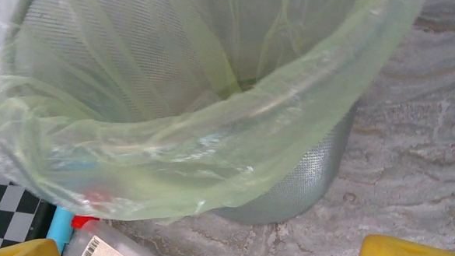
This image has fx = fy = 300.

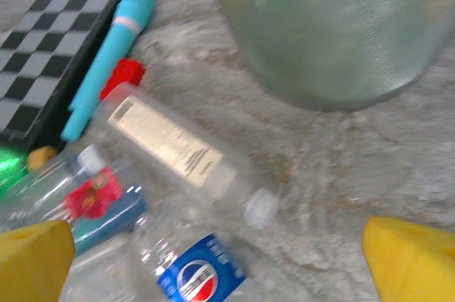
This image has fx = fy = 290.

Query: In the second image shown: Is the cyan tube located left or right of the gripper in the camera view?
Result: left
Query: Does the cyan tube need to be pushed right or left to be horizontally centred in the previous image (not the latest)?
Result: right
